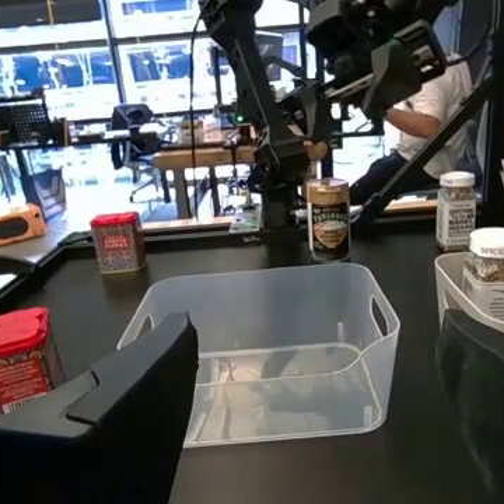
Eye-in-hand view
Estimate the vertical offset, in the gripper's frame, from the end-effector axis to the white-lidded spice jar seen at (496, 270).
Down by 78 millimetres
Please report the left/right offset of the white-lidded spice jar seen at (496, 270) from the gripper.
Right by 169 millimetres
